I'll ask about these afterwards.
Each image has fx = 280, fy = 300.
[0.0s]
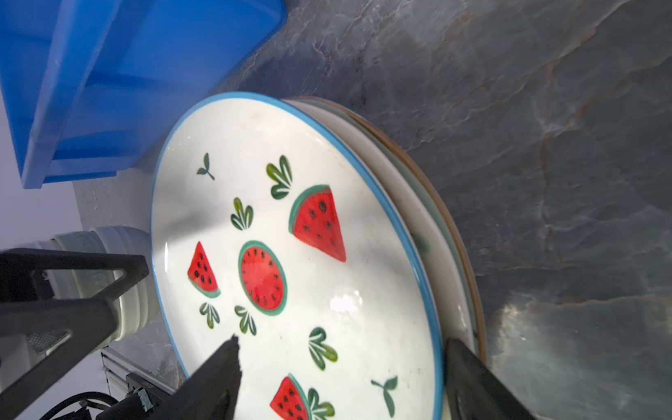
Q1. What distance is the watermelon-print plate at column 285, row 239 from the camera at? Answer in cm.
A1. 15.4 centimeters

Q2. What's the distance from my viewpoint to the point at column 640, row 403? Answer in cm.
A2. 9.8 centimeters

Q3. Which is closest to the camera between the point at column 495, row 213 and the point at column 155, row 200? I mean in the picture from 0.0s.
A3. the point at column 495, row 213

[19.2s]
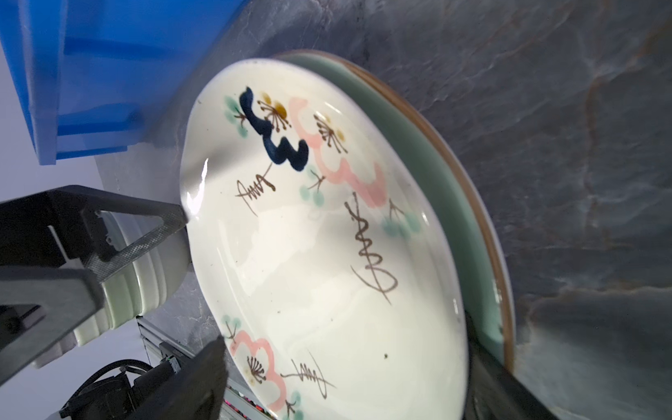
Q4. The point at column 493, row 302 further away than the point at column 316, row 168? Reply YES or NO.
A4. NO

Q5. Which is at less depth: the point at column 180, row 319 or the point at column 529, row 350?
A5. the point at column 529, row 350

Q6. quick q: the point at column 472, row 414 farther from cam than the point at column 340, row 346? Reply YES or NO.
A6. NO

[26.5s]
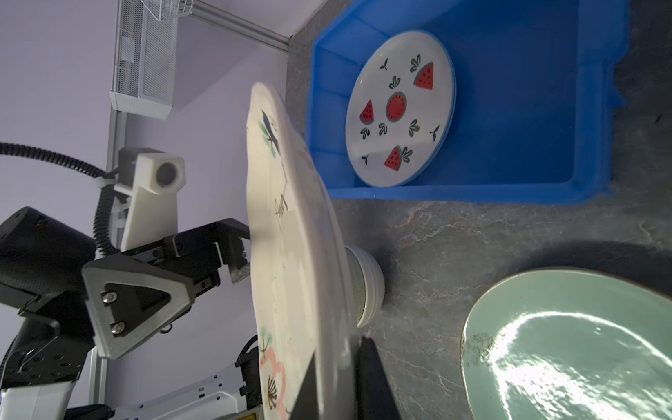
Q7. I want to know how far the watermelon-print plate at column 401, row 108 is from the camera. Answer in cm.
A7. 37.7 centimeters

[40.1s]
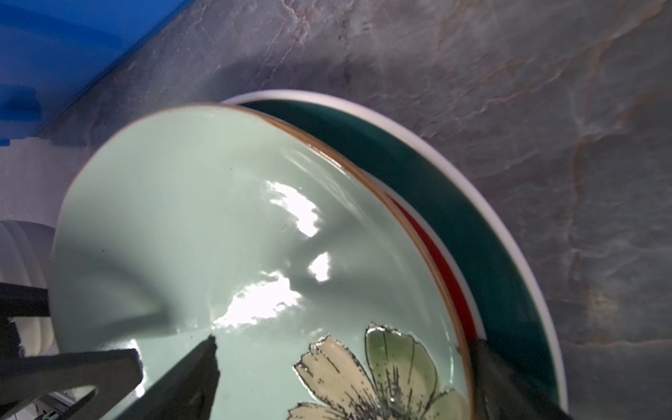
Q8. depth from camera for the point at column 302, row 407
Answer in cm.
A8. 12.9 centimeters

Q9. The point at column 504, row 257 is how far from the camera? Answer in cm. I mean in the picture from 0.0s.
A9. 11.7 centimeters

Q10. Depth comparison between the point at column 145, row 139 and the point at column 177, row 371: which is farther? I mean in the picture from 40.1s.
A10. the point at column 145, row 139

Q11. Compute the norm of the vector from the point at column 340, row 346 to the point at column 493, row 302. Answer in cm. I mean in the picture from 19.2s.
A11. 9.3 centimeters

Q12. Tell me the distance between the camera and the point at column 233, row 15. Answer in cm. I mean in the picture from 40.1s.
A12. 13.7 centimeters

